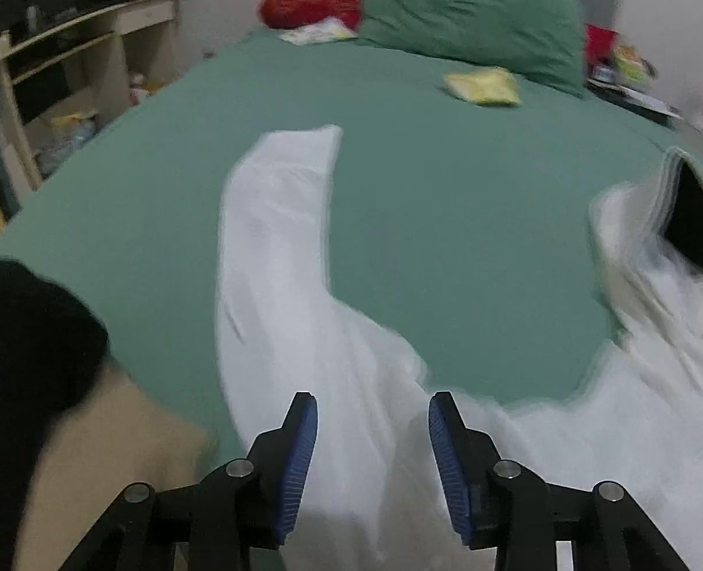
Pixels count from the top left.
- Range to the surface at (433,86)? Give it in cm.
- 52.5 cm
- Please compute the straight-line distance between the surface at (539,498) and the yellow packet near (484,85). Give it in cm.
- 58.9 cm
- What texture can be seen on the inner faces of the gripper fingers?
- The inner faces of the gripper fingers have fine ridges.
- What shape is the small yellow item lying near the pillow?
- It is roughly rectangular.
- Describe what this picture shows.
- A black two-finger gripper is held over a bed-like surface with clothing spread on it, with a pillow at the far end and shelves off to the left.
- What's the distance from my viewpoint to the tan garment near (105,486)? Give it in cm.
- 8.9 cm
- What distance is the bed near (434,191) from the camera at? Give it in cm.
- 29.5 cm
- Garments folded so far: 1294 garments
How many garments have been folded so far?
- So far, 1294 garments have been folded.
